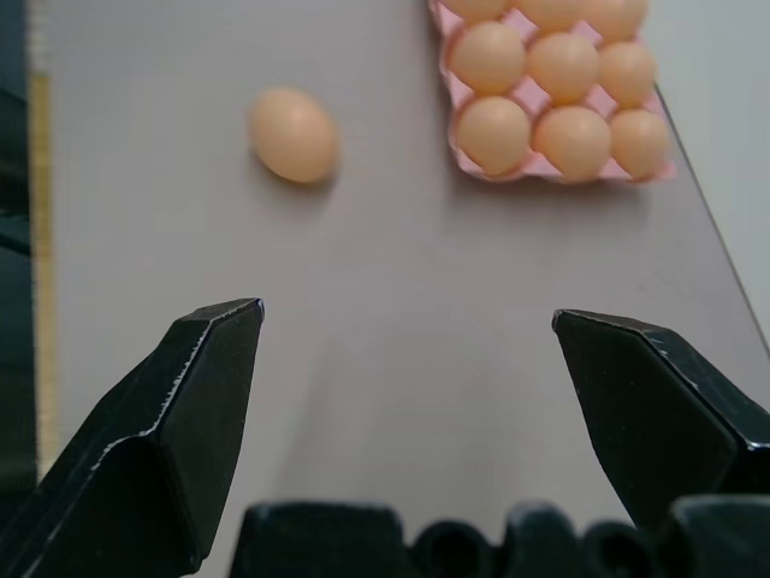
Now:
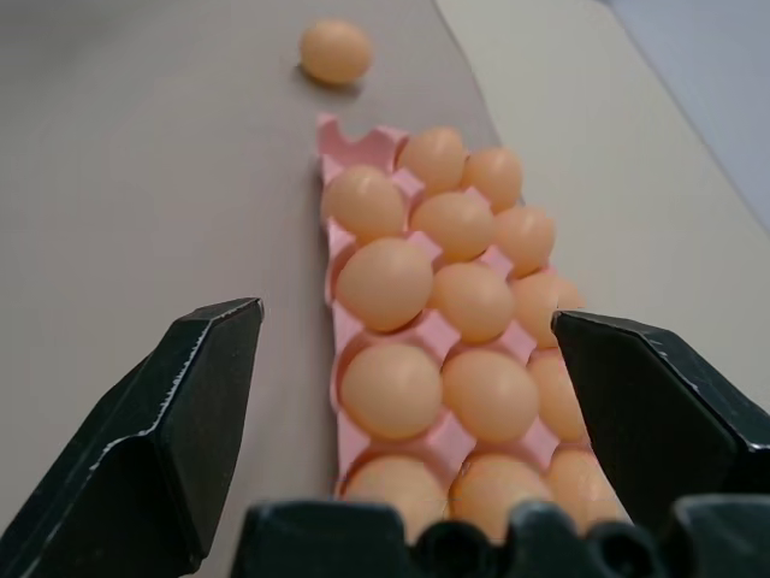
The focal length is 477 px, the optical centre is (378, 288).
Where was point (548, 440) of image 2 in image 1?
[608, 104]
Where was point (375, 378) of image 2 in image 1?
[475, 48]
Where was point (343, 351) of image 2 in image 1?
[449, 40]
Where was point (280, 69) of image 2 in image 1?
out of view
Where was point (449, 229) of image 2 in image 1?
out of view
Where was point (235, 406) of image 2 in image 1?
on the gripper
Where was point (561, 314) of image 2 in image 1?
on the gripper
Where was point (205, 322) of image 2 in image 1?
on the gripper
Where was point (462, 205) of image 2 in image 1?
out of view
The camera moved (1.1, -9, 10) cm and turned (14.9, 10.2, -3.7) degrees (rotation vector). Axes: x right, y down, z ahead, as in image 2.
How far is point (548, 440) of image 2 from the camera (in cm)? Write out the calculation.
Match in image 1: (608, 104)
Lens distortion: small
Without the rotation = (608, 104) rotated by (-14.9, -10.2, 3.7) degrees = (507, 254)
Shift in y = 254 - 440 = -186 px
Pixels from centre = 254 - 288 = -34 px
Depth = (focal length × move down - pixels from centre × move ahead) / shift = (477 × (-9) - (-34) × 10) / (-186) = (-4293 - (-340)) / (-186) = -3953 / (-186) = 21.3 cm
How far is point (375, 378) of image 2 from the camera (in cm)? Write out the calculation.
Match in image 1: (475, 48)
Lens distortion: small
Without the rotation = (475, 48) rotated by (-14.9, -10.2, 3.7) degrees = (394, 195)
Shift in y = 195 - 378 = -183 px
Pixels from centre = 195 - 288 = -93 px
Depth = (focal length × move down - pixels from centre × move ahead) / shift = (477 × (-9) - (-93) × 10) / (-183) = (-4293 - (-930)) / (-183) = -3363 / (-183) = 18.4 cm
